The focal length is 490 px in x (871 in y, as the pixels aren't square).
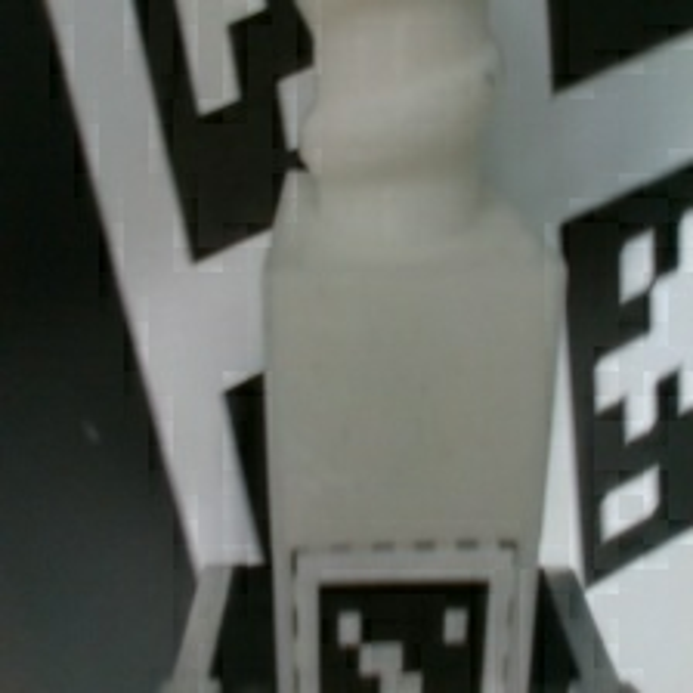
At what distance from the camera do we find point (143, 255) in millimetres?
76

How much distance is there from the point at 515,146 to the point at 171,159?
0.056 meters

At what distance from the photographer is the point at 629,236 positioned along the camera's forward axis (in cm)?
9.0

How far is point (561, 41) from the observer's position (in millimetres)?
81

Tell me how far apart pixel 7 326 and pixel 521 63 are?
0.085 m

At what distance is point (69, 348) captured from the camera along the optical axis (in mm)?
77

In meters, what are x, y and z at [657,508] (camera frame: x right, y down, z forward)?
(0.065, 0.020, 0.104)

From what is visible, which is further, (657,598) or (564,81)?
(657,598)

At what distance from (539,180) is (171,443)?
68mm

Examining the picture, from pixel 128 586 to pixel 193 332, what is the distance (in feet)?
0.097

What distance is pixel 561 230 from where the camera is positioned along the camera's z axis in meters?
0.088

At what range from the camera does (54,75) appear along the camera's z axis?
7.0cm

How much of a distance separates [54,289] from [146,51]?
0.083ft

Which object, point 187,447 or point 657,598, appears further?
point 657,598

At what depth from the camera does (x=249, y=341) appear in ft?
0.269

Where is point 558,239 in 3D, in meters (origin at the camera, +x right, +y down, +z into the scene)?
(0.037, -0.010, 0.088)

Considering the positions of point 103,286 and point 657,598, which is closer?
point 103,286

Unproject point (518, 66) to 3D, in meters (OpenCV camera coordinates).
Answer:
(0.027, -0.025, 0.081)

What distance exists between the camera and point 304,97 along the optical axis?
0.249 ft

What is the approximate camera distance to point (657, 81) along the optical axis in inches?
3.36
